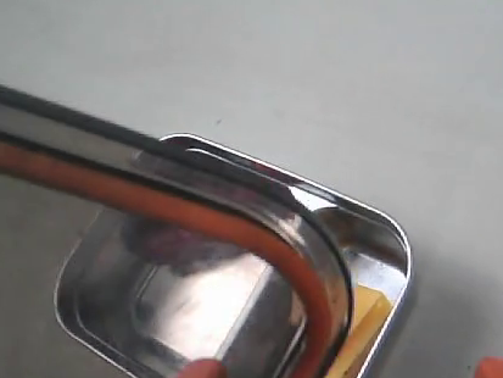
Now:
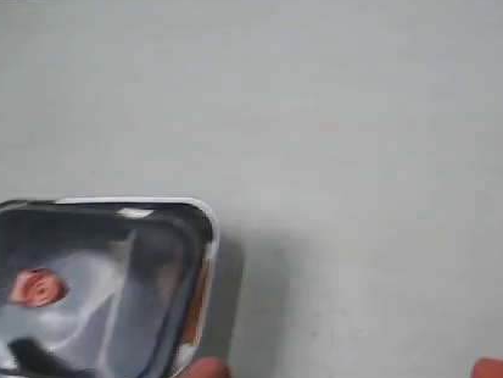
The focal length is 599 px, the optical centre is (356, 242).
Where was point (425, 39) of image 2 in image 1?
out of view
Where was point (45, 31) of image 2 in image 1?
out of view
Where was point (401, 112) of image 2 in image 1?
out of view
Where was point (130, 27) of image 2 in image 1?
out of view
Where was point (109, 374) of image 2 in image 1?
out of view
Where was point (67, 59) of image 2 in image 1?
out of view
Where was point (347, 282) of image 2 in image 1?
out of view
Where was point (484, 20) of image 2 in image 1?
out of view
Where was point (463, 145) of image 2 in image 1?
out of view
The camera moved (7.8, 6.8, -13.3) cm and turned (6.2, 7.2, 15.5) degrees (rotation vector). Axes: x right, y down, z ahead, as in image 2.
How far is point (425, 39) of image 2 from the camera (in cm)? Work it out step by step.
In image 1: out of view, so can't triangulate
Estimated depth ~ 54.5 cm
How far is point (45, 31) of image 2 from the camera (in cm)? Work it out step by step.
In image 1: out of view, so can't triangulate
Estimated depth ~ 70.8 cm
